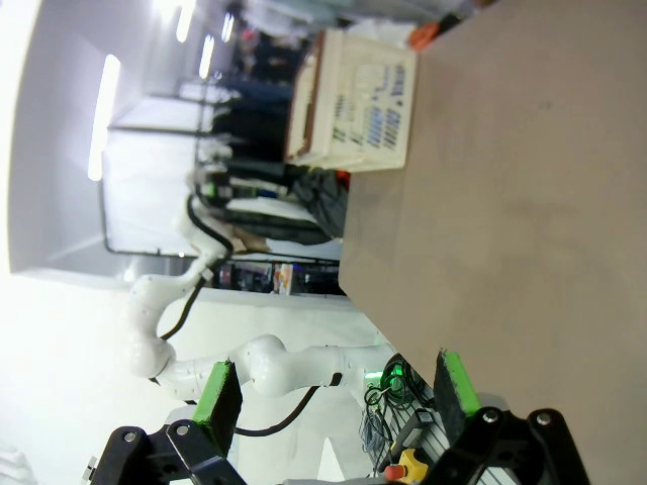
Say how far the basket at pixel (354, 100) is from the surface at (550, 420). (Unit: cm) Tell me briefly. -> Best guess: 67.3 cm.
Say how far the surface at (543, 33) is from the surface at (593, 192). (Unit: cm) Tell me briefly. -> Best guess: 21.2 cm.
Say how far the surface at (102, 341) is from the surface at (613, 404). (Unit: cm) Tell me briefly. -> Best guess: 193.2 cm.
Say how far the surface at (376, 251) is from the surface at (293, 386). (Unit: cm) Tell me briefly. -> Best guess: 39.1 cm.
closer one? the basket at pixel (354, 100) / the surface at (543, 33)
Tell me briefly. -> The surface at (543, 33) is closest.
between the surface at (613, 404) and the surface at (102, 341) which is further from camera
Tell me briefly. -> The surface at (102, 341), by depth.
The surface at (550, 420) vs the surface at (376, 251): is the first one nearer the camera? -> yes
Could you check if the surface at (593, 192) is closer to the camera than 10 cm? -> no
